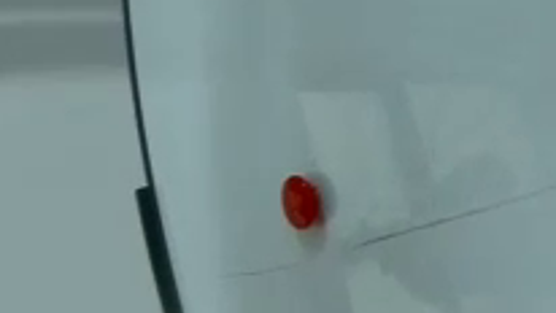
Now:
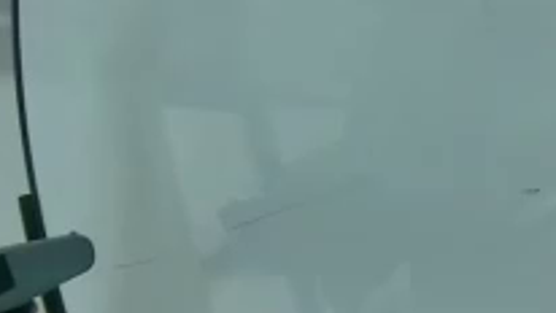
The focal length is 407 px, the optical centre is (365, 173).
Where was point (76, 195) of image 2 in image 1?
[196, 191]
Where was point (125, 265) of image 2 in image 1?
[250, 273]
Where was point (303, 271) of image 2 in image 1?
[483, 312]
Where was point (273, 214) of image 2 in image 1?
[438, 226]
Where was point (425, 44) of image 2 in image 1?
out of view
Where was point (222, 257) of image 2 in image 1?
[363, 280]
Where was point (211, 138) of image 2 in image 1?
[344, 118]
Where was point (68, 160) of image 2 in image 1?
[187, 154]
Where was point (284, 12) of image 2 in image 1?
out of view
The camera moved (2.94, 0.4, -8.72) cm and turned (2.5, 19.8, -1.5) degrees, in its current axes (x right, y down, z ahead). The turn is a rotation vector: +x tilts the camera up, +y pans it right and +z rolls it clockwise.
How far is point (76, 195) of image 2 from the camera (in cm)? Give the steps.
Match in image 1: (196, 191)
Lens distortion: too large to triangulate
Estimated depth ≈ 38.5 cm
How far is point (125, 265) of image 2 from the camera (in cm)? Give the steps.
Match in image 1: (250, 273)
Lens distortion: too large to triangulate
Estimated depth ≈ 35.2 cm
